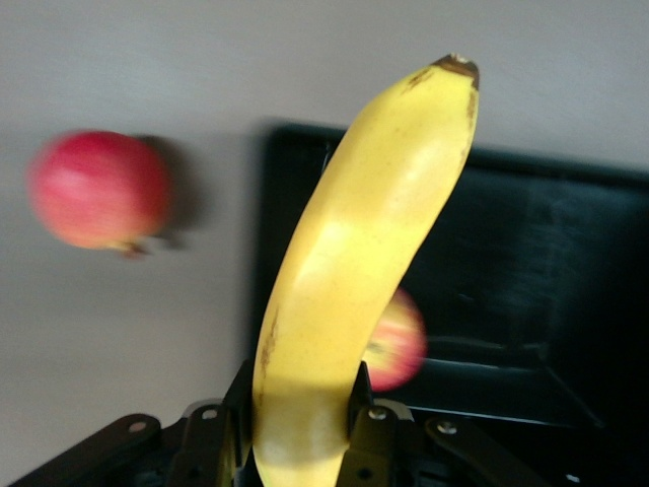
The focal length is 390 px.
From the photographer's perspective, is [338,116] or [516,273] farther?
[516,273]

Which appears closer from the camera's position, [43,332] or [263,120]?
[263,120]

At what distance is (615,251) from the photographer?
0.30 metres

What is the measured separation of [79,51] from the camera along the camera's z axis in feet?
0.89

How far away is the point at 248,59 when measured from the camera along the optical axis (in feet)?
0.88

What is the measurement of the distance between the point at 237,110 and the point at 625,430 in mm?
431

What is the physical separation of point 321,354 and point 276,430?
1.20 inches

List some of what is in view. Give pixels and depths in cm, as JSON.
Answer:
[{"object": "box", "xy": [548, 255], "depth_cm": 30.4}, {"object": "banana", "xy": [355, 274], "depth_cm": 11.6}]

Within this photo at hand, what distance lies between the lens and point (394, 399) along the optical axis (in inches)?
13.72

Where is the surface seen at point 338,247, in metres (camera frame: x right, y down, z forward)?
(0.003, 0.000, 0.115)

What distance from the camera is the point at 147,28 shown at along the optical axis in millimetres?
264

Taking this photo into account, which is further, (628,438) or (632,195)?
(628,438)

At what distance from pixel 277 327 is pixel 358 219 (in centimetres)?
4.2

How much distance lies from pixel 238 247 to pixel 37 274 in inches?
6.87

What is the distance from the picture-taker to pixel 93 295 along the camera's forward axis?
32.9 centimetres

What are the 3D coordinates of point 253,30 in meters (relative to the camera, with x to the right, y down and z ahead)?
(-0.050, -0.146, 0.263)

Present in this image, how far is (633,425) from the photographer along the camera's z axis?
350 millimetres

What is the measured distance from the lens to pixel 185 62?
27.0 cm
